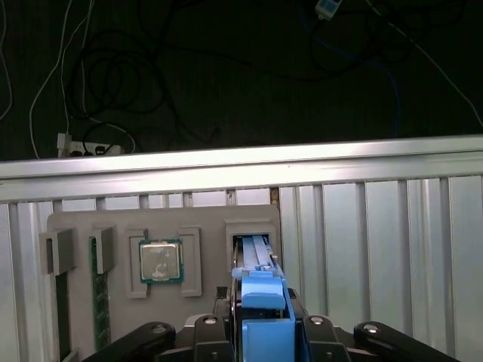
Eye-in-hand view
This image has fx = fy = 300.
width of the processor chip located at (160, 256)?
4 centimeters
